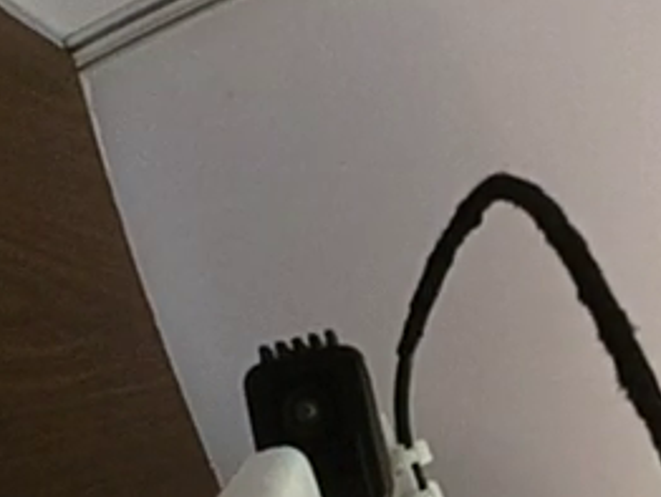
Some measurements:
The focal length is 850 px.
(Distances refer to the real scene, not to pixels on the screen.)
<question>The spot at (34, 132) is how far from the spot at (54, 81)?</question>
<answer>Around 9 cm, point to point.</answer>
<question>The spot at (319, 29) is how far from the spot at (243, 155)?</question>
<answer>Around 13 cm, point to point.</answer>
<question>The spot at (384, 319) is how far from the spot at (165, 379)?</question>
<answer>Around 19 cm, point to point.</answer>
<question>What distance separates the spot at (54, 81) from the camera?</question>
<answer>67 cm.</answer>
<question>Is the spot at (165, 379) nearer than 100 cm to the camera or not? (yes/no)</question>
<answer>Yes</answer>
